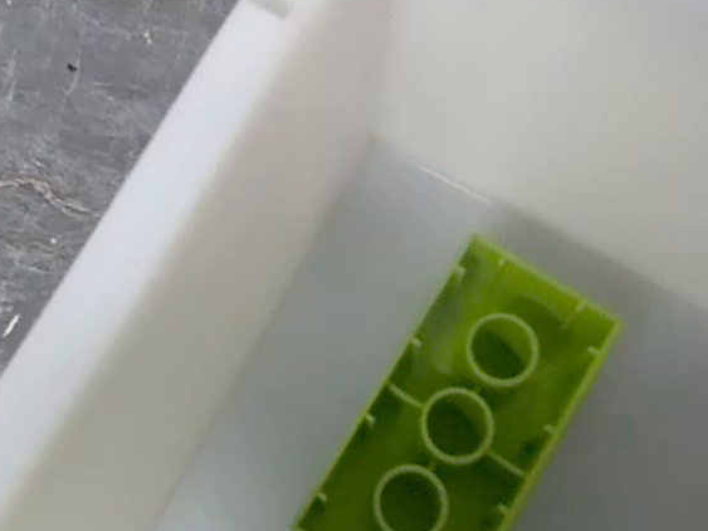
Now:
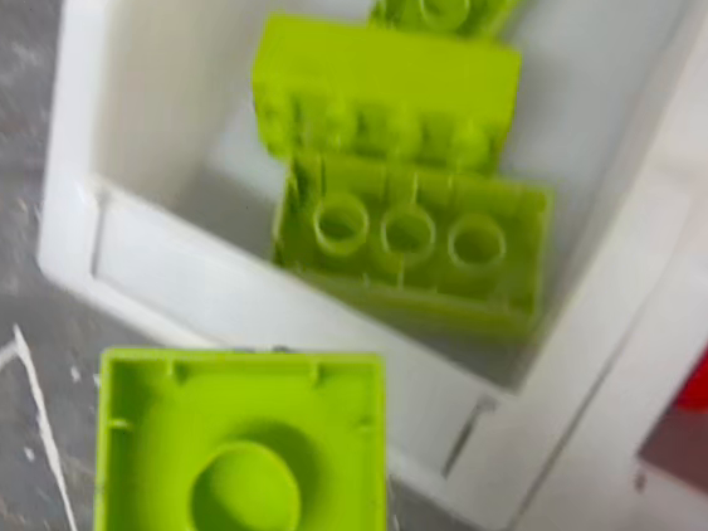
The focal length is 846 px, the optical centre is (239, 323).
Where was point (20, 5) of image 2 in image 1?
out of view
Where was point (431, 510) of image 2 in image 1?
out of view
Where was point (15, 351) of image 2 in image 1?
out of view
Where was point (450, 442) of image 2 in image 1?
out of view
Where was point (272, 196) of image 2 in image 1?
out of view
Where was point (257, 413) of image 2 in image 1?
out of view
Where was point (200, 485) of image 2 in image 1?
out of view
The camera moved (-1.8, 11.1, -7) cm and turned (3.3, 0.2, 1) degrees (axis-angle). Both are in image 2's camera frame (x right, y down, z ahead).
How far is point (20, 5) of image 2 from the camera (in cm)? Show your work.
In image 1: out of view, so can't triangulate
Estimated depth ≈ 26.7 cm
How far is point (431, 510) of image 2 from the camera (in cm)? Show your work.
In image 1: out of view, so can't triangulate
Estimated depth ≈ 20.4 cm
